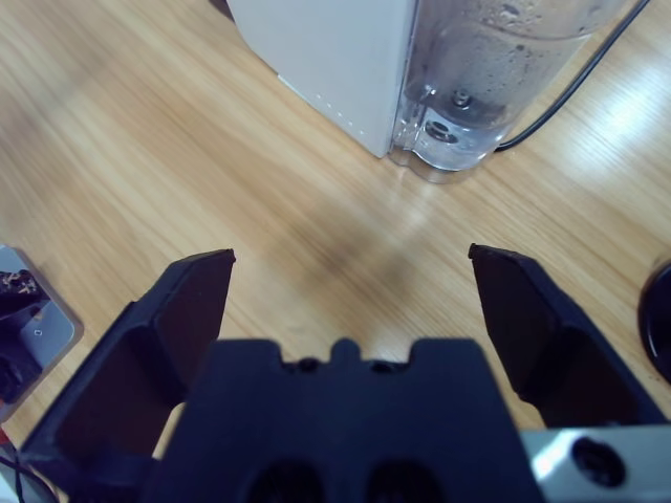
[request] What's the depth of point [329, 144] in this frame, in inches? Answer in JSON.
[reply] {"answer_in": 10.8}
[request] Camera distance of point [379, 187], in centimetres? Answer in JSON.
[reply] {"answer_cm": 26.5}
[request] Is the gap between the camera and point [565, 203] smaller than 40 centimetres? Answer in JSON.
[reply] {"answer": true}
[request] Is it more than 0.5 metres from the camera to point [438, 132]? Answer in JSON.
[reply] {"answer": false}
